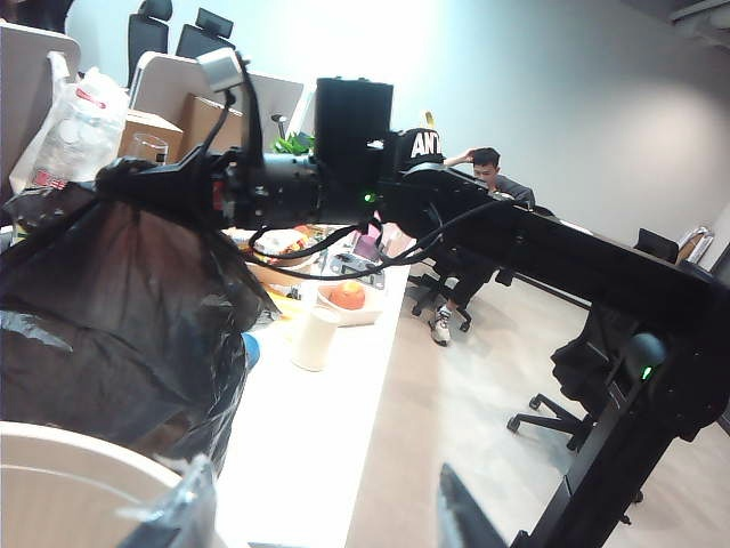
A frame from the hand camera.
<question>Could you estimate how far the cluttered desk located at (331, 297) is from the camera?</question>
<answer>~112.4 cm</answer>
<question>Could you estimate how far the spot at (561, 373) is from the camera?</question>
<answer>~267.6 cm</answer>
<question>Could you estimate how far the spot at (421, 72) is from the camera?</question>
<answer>~467.3 cm</answer>
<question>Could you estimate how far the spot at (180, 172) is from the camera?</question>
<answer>~36.9 cm</answer>
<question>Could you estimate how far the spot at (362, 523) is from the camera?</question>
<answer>~171.3 cm</answer>
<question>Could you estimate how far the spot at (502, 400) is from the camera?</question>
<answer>~292.8 cm</answer>
